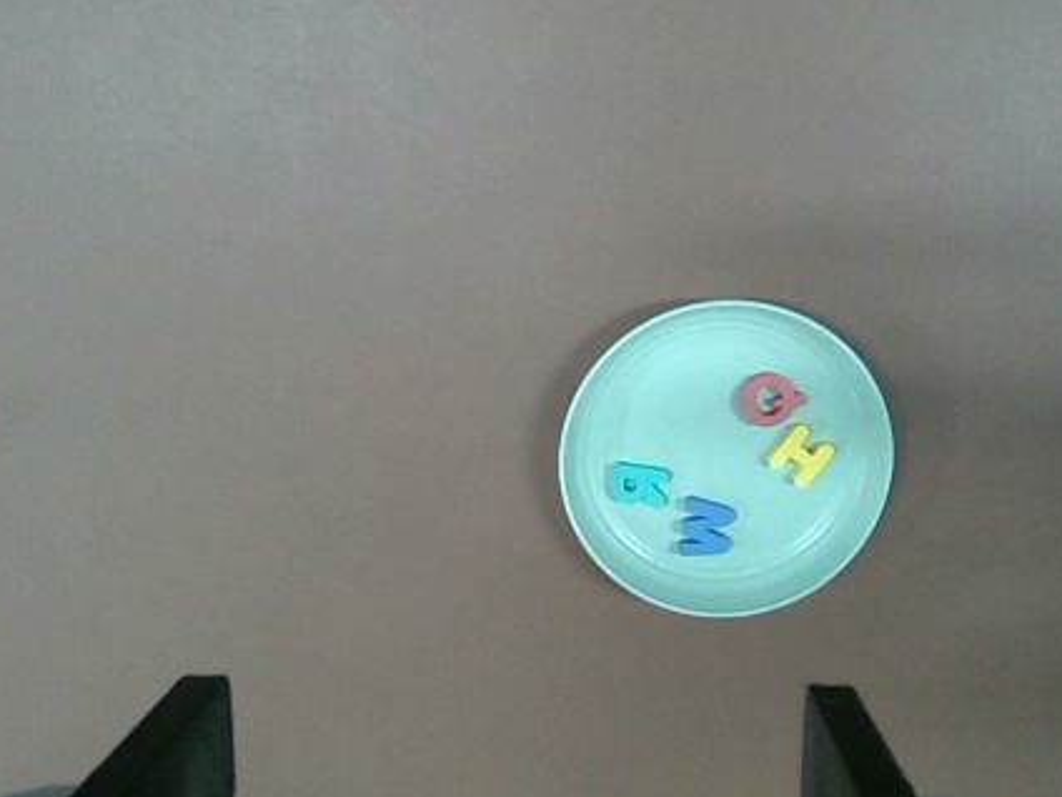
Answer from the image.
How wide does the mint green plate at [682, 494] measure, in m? 0.200 meters, roughly.
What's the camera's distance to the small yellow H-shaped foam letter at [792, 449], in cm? Looks like 59.5 centimeters.
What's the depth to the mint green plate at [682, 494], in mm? Somewhere near 609 millimeters.
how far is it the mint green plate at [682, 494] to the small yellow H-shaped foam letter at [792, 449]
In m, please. ~0.074 meters
